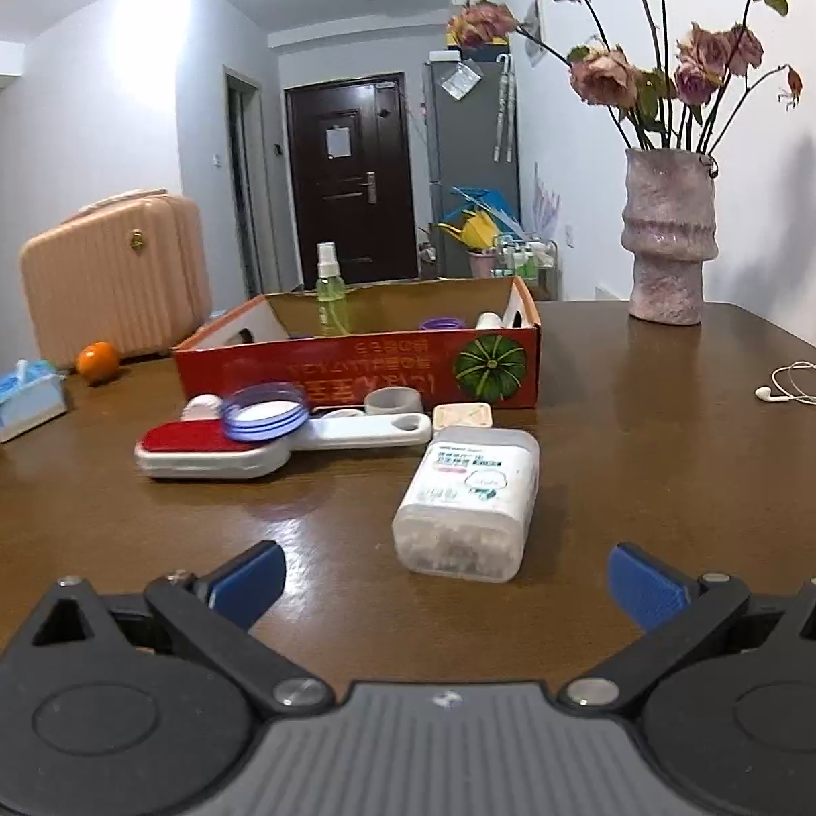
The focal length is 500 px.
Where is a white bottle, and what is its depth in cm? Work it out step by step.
Pixel: (464, 514)
Opposite edges: (406, 492), (532, 510)
Size in the image = √((532 - 406)² + (510 - 492)²) = 127 px
Physical size ≈ 6.3 cm
Depth = focal length × physical size / size in the image = 500 × 6.3 / 127 = 24.8 cm
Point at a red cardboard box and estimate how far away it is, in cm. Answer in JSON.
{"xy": [266, 353], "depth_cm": 40.2}
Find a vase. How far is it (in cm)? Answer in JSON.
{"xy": [669, 233], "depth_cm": 56.4}
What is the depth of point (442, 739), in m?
0.051
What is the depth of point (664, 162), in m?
0.524
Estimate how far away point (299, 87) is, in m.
3.903
